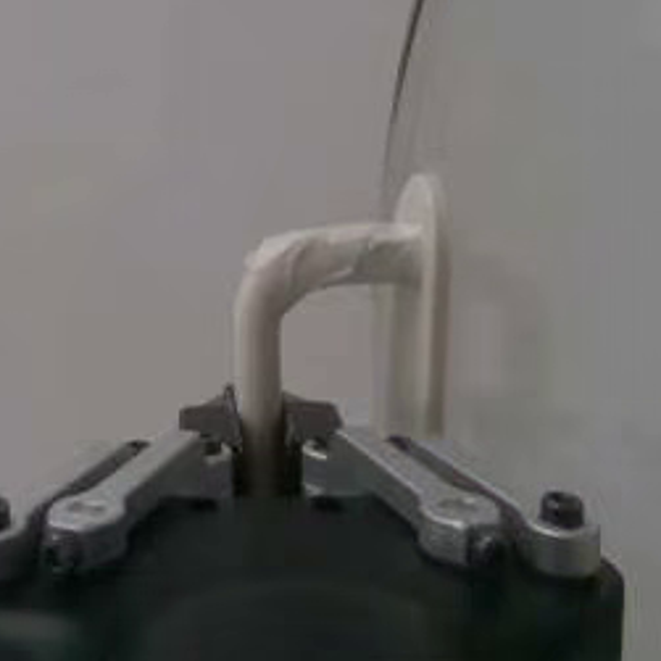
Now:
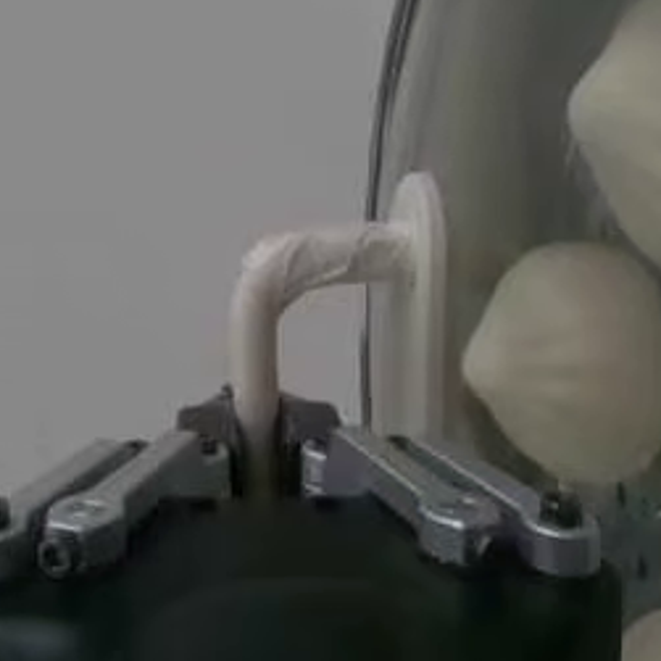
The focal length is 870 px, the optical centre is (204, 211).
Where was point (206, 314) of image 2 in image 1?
[550, 246]
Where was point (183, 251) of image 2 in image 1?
[535, 182]
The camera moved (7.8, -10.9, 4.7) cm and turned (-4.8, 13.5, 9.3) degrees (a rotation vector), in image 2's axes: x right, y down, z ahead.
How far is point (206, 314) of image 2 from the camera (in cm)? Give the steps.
In image 1: (550, 246)
Lens distortion: small
Without the rotation = (550, 246) rotated by (4.8, -13.5, -9.3) degrees = (326, 136)
Disparity in y = 136 − 314 = -178 px
Pixels from centre = 136 − 211 = -75 px
Depth = (focal length × move down − pixels from centre × move ahead) / disparity = (870 × (-10.9) − (-75) × 4.7) / (-178) = (-9483 − (-352.5)) / (-178) = -9130.5 / (-178) = 51.3 cm
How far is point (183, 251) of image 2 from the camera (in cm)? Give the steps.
In image 1: (535, 182)
Lens distortion: small
Without the rotation = (535, 182) rotated by (4.8, -13.5, -9.3) degrees = (304, 78)
Disparity in y = 78 − 251 = -173 px
Pixels from centre = 78 − 211 = -133 px
Depth = (focal length × move down − pixels from centre × move ahead) / disparity = (870 × (-10.9) − (-133) × 4.7) / (-173) = (-9483 − (-625.1)) / (-173) = -8857.9 / (-173) = 51.2 cm
